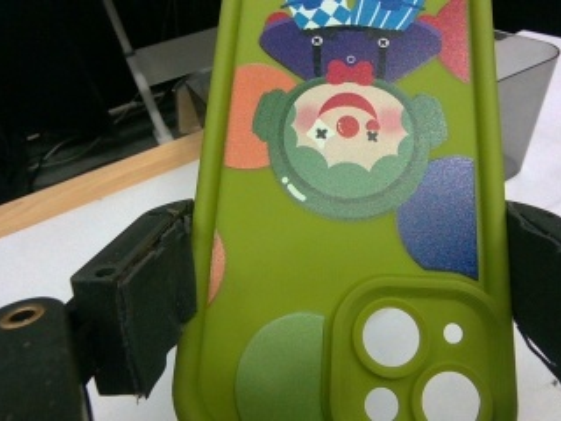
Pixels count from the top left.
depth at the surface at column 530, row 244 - 7.2 centimetres
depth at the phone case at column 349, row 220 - 8.4 centimetres
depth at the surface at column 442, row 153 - 8.5 centimetres
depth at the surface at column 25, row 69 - 149.5 centimetres
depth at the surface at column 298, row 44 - 9.5 centimetres
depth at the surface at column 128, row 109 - 187.9 centimetres
